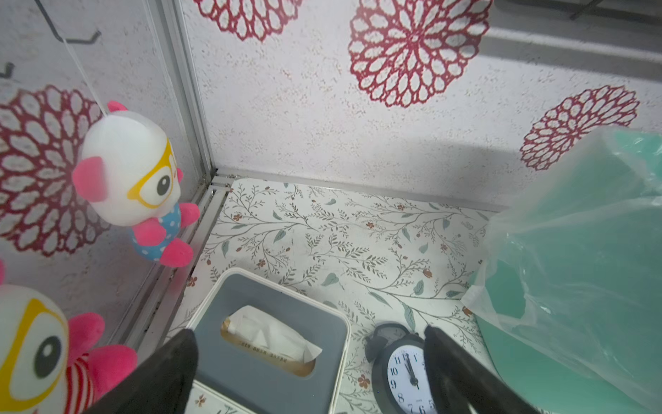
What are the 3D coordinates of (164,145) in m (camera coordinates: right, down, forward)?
(-0.188, -0.065, 0.257)

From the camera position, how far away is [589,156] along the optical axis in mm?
233

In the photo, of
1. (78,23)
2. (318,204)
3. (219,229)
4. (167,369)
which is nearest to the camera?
(167,369)

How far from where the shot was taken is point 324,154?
50.3cm

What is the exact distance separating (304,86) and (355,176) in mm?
213

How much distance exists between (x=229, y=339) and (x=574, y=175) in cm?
37.8

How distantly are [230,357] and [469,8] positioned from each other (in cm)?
51.5

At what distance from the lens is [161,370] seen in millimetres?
67

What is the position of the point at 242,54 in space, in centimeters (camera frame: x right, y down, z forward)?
(-14.2, -22.9, 37.1)

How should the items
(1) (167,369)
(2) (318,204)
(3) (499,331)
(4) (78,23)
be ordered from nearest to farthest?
(1) (167,369)
(4) (78,23)
(3) (499,331)
(2) (318,204)

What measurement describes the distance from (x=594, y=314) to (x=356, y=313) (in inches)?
9.43

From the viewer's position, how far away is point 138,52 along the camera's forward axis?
31.7 centimetres

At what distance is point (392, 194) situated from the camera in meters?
0.55

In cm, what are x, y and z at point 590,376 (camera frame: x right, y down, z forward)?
(22.6, 13.8, 22.5)

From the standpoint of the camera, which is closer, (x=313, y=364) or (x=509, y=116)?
(x=313, y=364)

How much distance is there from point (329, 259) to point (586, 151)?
0.32 meters

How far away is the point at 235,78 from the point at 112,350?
1.262 ft

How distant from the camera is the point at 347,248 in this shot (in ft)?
1.40

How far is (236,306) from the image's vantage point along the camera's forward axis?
0.924ft

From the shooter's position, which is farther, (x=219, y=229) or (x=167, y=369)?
(x=219, y=229)

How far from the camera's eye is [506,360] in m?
0.32

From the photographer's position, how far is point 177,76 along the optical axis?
38.0 centimetres

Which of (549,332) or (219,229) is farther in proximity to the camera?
(219,229)
